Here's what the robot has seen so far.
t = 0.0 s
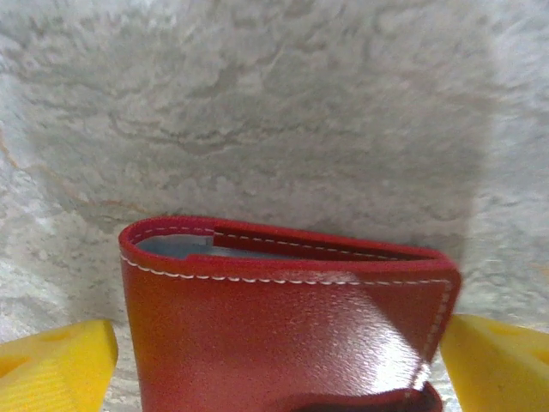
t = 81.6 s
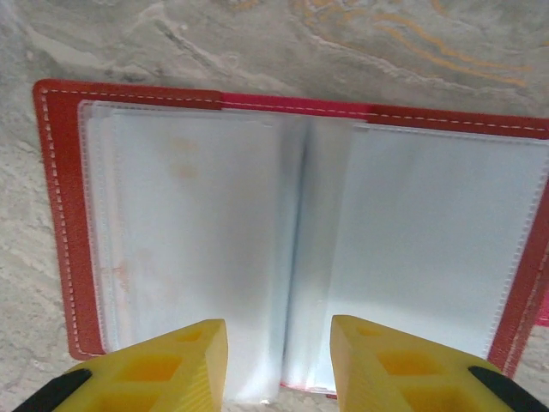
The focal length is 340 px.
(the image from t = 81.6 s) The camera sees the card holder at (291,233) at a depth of 10.5 cm.
